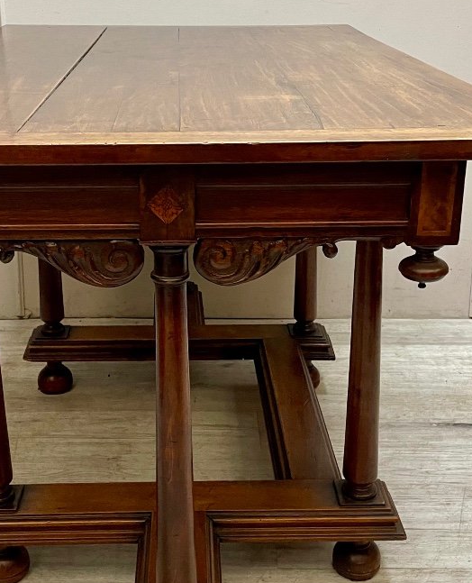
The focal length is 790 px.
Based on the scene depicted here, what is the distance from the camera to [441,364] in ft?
8.46

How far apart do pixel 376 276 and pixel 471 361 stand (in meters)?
1.23

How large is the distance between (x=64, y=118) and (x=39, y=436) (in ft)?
3.96

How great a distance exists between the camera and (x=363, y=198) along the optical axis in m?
1.17

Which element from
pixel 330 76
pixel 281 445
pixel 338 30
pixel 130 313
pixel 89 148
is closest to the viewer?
pixel 89 148

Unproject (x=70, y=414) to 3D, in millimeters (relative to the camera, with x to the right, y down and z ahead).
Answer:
(-465, 341, 2244)

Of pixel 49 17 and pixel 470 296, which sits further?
pixel 470 296

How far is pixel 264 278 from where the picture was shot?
110 inches

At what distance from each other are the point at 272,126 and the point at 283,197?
0.36ft

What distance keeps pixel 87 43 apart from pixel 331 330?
1339 millimetres

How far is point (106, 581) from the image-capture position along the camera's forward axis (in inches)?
65.2

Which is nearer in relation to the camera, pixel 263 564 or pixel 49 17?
pixel 263 564

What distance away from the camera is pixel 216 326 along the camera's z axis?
2.44m

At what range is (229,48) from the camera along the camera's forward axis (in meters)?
1.87

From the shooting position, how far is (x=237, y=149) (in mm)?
1028

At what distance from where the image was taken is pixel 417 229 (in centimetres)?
119

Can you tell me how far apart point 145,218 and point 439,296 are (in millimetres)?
1953

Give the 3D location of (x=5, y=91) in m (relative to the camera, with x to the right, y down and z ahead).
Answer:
(-0.40, -0.35, 1.34)

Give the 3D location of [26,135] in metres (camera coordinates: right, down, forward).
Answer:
(-0.29, -0.21, 1.05)

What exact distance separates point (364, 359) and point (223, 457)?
0.64m

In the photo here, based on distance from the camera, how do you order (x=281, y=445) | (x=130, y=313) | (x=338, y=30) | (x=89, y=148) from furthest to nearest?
(x=130, y=313) → (x=338, y=30) → (x=281, y=445) → (x=89, y=148)

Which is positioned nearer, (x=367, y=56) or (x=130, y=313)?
(x=367, y=56)

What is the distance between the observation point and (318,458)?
1.81 meters
